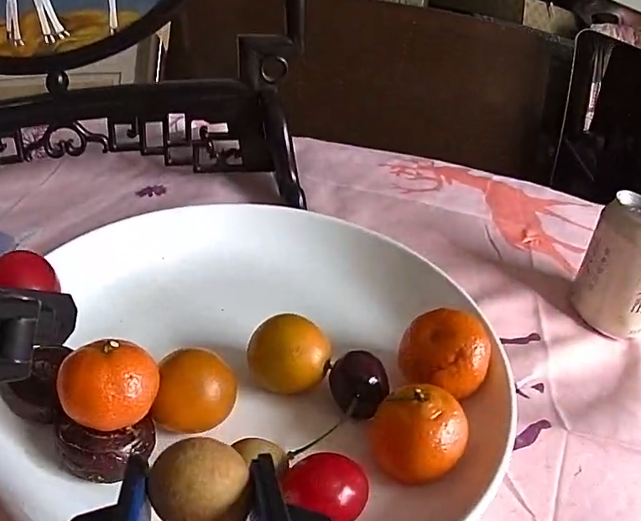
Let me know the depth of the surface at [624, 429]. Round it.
10 inches.

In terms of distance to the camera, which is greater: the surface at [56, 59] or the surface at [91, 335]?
The surface at [56, 59].

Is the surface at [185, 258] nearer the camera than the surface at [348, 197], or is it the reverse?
The surface at [185, 258].

